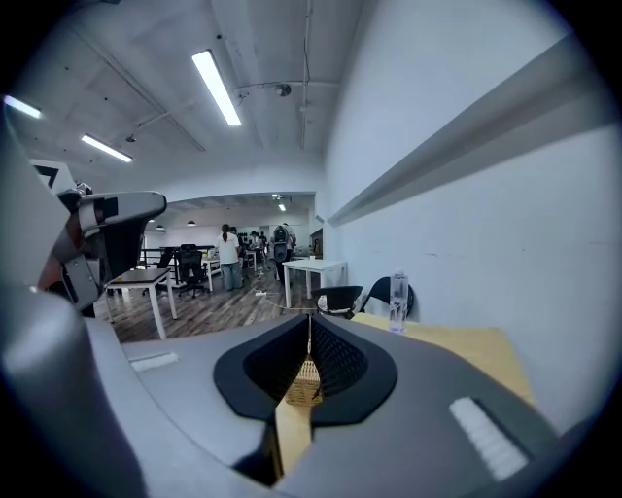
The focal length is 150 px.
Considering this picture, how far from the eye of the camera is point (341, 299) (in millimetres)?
1275

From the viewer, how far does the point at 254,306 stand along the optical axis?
2.225m

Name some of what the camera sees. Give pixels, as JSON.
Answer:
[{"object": "box", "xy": [305, 374]}]

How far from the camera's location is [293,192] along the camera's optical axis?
2939 millimetres

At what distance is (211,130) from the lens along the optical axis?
7.164 ft

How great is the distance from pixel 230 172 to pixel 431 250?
3609mm

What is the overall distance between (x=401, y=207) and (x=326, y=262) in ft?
4.946

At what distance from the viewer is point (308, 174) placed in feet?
9.595

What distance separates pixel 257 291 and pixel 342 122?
10.962ft

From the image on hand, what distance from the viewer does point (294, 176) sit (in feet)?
9.541

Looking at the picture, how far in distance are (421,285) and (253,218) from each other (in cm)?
479.3

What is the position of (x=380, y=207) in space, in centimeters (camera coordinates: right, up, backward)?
(58.4, 30.4, -116.8)

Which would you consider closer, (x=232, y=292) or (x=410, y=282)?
(x=410, y=282)

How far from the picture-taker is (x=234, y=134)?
2.479 meters

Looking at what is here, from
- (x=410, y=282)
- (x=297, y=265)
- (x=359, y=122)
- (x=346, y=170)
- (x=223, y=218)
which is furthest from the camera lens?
(x=223, y=218)

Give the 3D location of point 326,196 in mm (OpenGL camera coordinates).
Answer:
(273, 920, -2826)

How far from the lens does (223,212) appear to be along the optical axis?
439.5cm

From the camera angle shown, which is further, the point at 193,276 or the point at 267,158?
the point at 267,158
